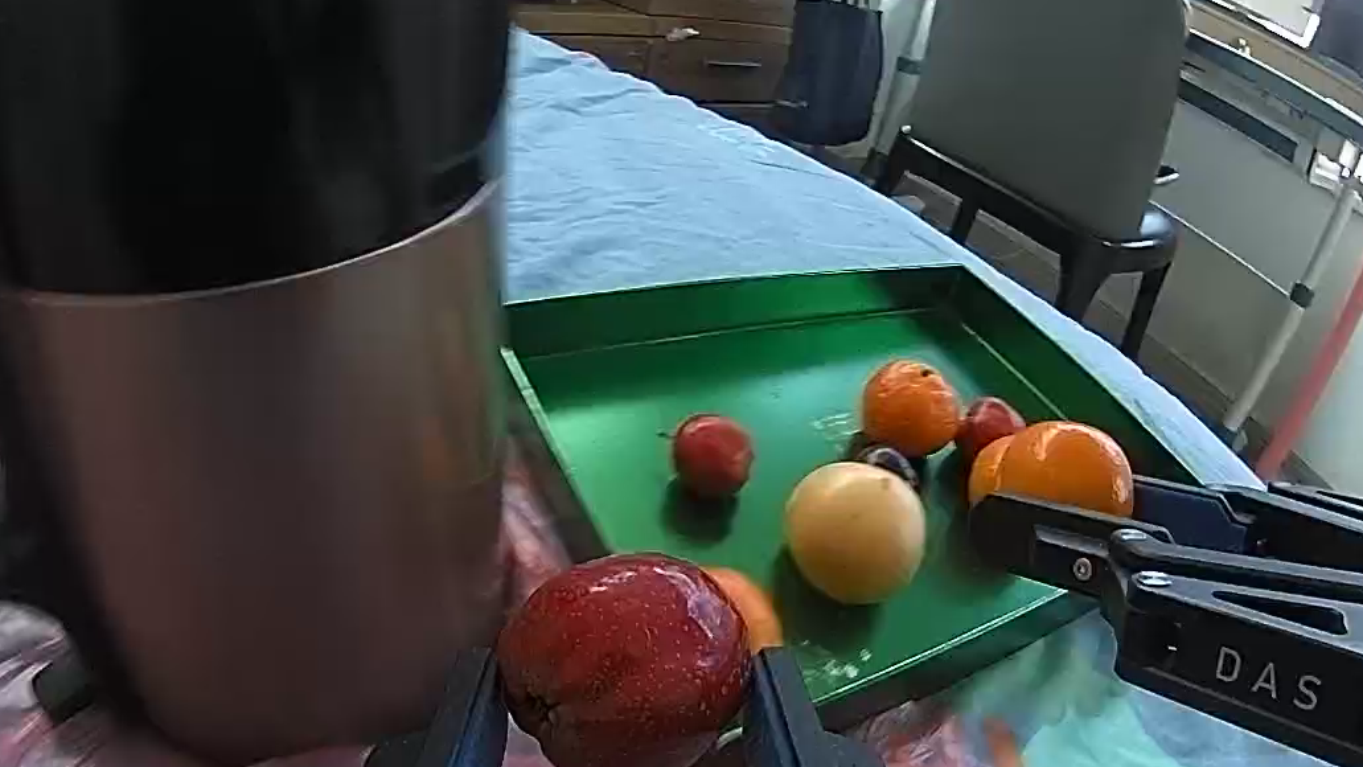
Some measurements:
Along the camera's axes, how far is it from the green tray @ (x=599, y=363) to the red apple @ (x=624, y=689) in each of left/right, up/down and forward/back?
right: 9 millimeters, down: 76 millimeters, back: 274 millimeters
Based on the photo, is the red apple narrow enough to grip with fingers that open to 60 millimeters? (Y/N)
Y
